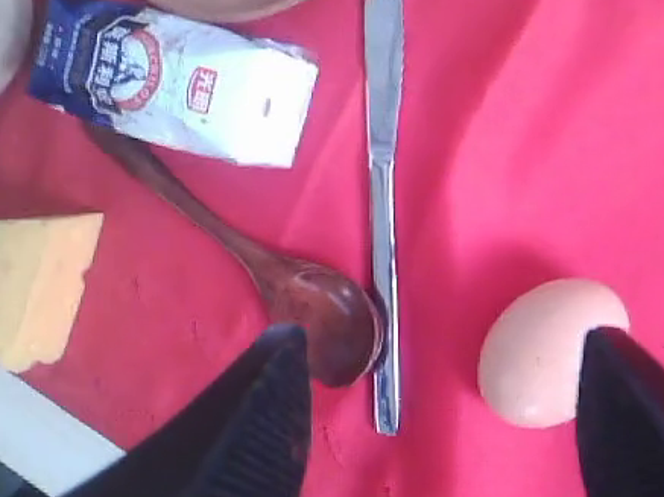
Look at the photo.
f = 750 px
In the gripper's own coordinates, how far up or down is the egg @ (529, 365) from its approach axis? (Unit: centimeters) Down: 6.9 cm.
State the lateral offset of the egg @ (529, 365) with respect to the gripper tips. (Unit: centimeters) Right: 2.8 cm.
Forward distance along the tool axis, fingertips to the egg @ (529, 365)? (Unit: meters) Around 0.104 m.
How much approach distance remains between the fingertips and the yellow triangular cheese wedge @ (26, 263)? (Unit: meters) Around 0.182 m.
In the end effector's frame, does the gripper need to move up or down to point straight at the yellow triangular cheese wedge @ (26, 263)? Down.
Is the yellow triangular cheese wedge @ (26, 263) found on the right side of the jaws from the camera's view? No.
